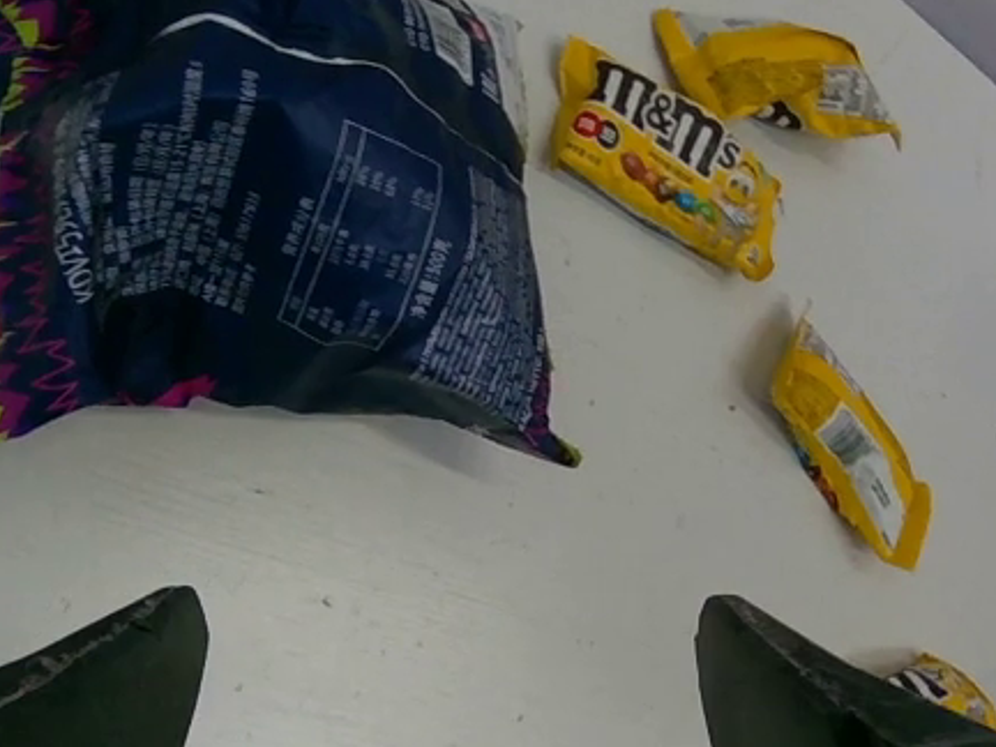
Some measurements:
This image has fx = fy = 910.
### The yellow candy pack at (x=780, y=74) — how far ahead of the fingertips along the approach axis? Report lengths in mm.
347 mm forward.

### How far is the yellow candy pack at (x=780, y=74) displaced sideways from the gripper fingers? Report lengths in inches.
That's 5.7 in right.

